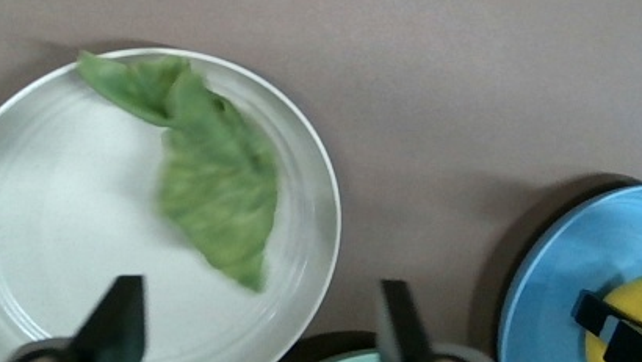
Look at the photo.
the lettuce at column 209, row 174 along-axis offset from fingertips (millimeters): 136
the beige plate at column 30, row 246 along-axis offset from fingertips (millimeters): 134
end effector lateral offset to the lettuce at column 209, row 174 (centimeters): left 3.4
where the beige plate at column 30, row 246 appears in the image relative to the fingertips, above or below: above
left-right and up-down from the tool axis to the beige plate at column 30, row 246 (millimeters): left 124 and down 25
